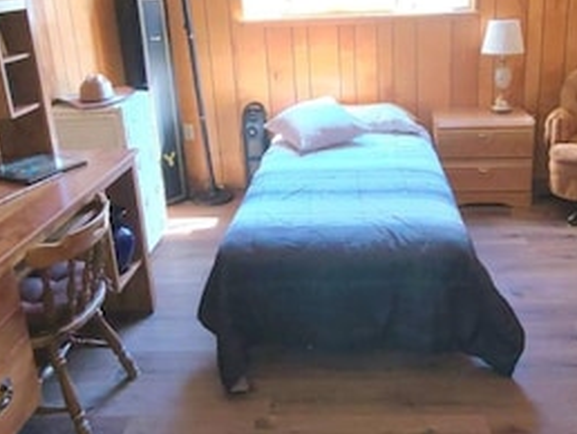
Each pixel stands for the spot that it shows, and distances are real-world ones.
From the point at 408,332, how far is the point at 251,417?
642 mm

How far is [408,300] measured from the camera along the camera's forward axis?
7.09 feet

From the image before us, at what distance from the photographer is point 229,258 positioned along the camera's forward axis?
7.26 feet

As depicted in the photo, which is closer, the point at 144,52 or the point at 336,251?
the point at 336,251

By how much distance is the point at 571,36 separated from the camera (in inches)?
132

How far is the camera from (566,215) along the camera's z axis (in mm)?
3332

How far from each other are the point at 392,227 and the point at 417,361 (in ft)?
1.85

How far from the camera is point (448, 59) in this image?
140 inches

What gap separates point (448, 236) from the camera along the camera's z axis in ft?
6.93

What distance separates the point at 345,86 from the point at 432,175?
1.31 metres

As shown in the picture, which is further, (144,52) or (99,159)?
(144,52)

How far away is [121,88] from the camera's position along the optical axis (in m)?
3.48

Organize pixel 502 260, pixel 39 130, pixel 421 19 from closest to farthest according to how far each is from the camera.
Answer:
1. pixel 39 130
2. pixel 502 260
3. pixel 421 19

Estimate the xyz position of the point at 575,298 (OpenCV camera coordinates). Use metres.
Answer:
(1.35, 0.37, 2.57)

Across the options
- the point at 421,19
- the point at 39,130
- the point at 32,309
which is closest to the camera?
the point at 32,309

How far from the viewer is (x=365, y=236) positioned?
84.8 inches

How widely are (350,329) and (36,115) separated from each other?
1.54m

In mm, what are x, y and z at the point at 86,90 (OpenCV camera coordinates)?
(-1018, -678, 2971)

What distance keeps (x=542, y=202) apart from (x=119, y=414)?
2.73 meters

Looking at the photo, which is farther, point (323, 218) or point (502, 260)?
point (502, 260)

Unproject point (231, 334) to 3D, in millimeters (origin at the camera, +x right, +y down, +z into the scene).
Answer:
(-191, 412, 2224)

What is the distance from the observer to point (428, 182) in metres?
2.56

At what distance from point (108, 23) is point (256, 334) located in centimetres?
238
